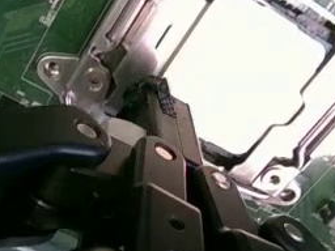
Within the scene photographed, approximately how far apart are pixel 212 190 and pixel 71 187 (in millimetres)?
33

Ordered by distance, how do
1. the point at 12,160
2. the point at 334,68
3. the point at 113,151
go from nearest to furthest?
the point at 12,160, the point at 113,151, the point at 334,68

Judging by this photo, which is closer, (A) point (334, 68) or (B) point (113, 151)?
(B) point (113, 151)

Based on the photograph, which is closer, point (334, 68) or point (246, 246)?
point (246, 246)

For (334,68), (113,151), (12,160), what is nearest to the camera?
(12,160)

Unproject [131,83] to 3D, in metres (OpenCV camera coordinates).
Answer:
(-0.011, -0.013, 0.157)

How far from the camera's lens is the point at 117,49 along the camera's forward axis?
0.153 metres

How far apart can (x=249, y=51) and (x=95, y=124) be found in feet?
0.190

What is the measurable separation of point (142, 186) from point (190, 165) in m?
0.030

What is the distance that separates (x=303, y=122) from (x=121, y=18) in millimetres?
67

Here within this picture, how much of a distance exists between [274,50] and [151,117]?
1.67 inches

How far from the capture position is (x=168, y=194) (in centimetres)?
10.2

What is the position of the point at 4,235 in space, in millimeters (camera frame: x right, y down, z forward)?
(-33, 23, 103)

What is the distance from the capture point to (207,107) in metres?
0.162

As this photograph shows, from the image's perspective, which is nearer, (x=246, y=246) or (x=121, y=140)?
(x=246, y=246)

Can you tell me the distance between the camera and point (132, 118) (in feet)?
0.499

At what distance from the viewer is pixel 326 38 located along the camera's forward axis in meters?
0.160

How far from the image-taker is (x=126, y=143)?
12.9 centimetres

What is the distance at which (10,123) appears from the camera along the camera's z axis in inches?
4.04

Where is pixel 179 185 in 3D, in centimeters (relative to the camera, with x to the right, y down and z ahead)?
(0.3, 1.3, 11.2)

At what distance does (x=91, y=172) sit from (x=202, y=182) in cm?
2.8

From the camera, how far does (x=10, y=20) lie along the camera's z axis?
0.497ft

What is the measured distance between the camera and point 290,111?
167 millimetres
